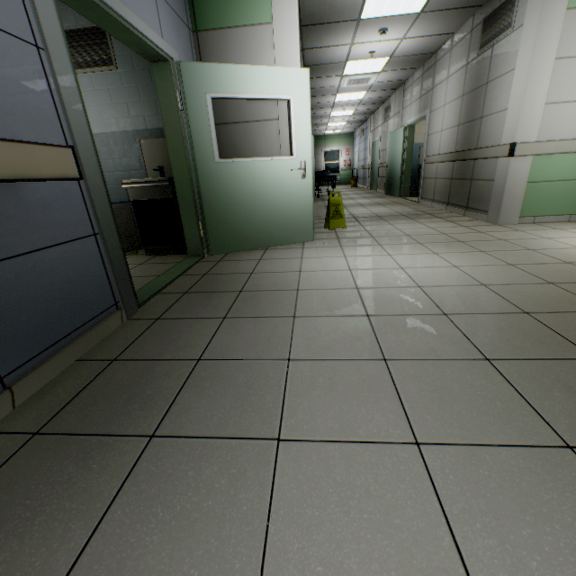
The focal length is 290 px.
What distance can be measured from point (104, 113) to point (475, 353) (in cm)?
495

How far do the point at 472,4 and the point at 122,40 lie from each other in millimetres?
5490

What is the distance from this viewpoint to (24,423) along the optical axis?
1232 millimetres

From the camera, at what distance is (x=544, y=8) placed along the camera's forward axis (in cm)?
352

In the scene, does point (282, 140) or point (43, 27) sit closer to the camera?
point (43, 27)

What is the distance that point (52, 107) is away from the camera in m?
1.58

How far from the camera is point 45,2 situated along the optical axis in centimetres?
153

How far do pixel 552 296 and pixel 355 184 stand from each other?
15315 millimetres

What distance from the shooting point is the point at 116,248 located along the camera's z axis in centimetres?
202

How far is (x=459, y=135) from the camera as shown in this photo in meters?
5.57

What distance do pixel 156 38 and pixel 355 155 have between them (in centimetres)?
1827

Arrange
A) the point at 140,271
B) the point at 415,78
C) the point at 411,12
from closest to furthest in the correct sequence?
the point at 140,271 → the point at 411,12 → the point at 415,78

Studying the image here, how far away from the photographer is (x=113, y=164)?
409 centimetres

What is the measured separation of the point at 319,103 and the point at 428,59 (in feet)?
14.6

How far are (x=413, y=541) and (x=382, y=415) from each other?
16.9 inches

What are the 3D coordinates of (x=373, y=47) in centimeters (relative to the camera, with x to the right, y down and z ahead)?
(179, -503, 601)

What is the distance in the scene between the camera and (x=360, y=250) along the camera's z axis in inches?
140

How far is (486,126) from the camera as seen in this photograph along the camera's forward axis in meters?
4.70

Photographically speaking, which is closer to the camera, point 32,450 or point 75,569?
point 75,569

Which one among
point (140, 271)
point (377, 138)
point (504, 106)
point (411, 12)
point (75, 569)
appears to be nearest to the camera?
point (75, 569)

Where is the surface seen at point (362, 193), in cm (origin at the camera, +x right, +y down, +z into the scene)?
(322, -412, 1249)

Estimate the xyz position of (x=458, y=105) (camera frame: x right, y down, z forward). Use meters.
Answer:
(3.30, -3.53, 5.57)

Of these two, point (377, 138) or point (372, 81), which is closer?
point (372, 81)
